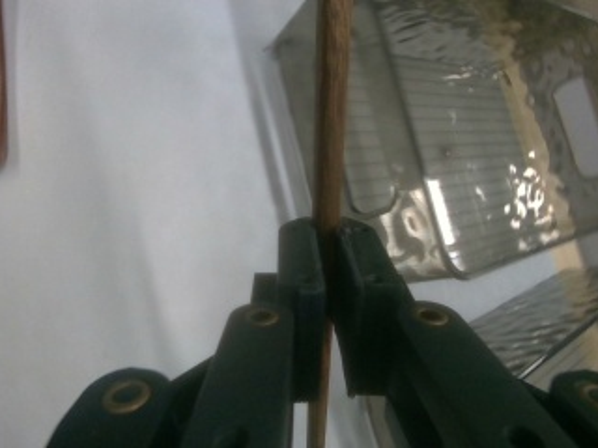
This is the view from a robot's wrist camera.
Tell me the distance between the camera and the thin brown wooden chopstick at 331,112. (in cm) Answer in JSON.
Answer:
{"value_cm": 7.5}
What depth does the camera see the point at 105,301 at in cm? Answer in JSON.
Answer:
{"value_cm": 15.7}
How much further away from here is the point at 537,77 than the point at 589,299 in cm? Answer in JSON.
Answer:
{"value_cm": 11.2}
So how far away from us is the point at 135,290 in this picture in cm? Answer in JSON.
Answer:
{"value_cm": 16.4}
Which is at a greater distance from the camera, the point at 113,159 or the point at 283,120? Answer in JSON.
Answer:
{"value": "point at 283,120"}
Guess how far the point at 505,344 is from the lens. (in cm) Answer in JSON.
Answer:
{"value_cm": 20.7}
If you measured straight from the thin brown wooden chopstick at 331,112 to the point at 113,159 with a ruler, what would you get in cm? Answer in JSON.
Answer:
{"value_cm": 12.8}
